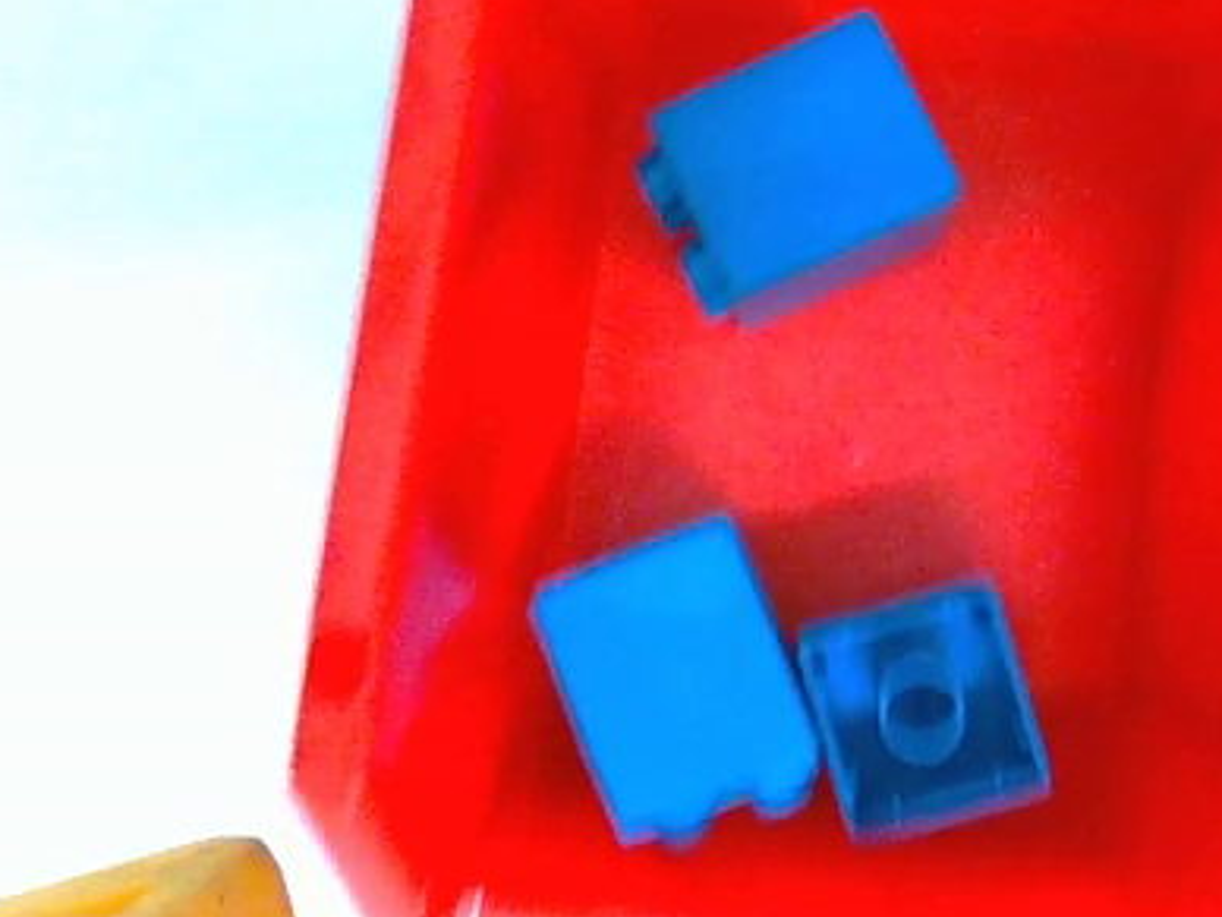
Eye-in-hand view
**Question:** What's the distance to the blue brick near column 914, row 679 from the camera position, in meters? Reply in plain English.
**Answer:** The blue brick near column 914, row 679 has a depth from the camera of 0.192 meters.

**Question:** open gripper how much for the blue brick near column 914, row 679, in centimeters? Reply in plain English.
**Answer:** To fit around the blue brick near column 914, row 679, the fingers should spread 3.2 centimeters.

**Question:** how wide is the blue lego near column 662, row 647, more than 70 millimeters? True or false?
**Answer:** false

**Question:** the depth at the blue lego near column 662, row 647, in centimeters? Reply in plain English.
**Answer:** The blue lego near column 662, row 647 is at a depth of 18.3 centimeters.

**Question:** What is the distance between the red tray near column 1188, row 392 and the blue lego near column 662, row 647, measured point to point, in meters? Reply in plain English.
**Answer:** Between the red tray near column 1188, row 392 and the blue lego near column 662, row 647, the distance is 0.089 meters.

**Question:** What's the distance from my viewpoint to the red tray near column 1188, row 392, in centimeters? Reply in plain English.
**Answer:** The depth of the red tray near column 1188, row 392 is 19.2 centimeters.

